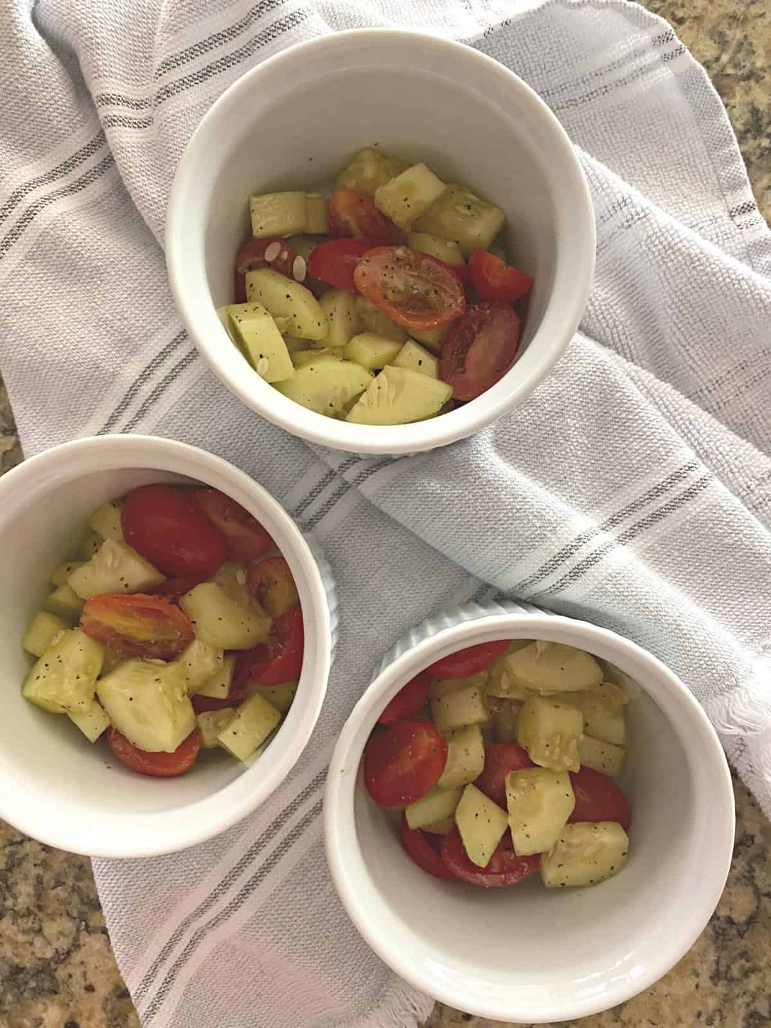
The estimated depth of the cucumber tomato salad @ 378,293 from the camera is 0.333 m.
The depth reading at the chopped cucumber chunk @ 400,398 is 0.324 m.
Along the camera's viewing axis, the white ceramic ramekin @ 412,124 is 0.338 m out.
